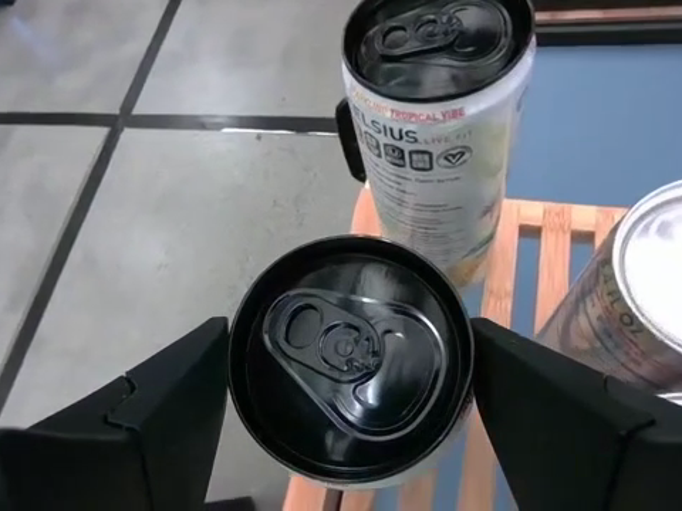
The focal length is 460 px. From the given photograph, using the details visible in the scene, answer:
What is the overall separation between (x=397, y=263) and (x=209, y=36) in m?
2.15

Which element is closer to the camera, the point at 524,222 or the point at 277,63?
the point at 524,222

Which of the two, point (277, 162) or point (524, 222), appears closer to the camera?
point (524, 222)

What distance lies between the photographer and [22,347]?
146.4cm

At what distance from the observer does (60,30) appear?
7.200 ft

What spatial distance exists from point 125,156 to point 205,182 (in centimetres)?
40.6

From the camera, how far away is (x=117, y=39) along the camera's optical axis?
2.06m

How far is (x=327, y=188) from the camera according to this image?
4.857 feet

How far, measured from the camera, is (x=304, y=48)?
1787 millimetres

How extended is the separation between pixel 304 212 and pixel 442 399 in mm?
1382

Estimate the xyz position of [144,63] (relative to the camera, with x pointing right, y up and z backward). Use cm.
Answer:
(-86.1, 84.3, -195.2)

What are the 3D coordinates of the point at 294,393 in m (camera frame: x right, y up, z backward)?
(-0.010, -0.030, -0.097)

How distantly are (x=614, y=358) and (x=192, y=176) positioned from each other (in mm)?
1646

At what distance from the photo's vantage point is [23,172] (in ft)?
5.93

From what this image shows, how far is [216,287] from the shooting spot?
1.41 metres

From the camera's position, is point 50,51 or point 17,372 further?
point 50,51

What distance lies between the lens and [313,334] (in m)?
0.10

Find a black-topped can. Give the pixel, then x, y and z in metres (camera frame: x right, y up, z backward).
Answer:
(348, 352), at (0.001, -0.021, -0.097)
